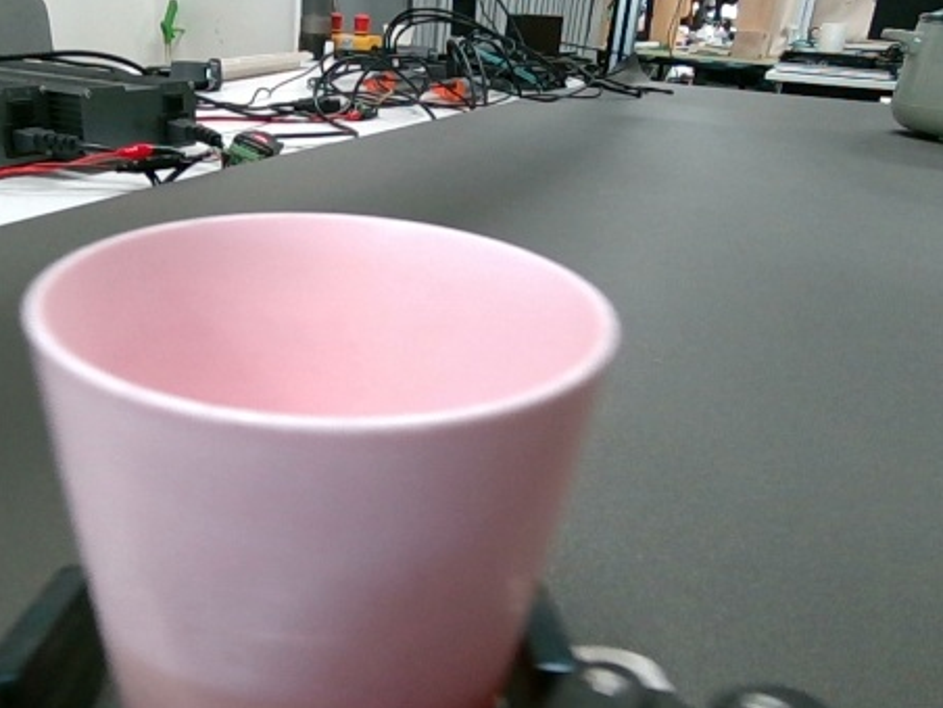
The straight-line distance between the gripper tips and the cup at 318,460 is 89mm.
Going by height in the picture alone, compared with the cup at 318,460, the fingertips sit lower.
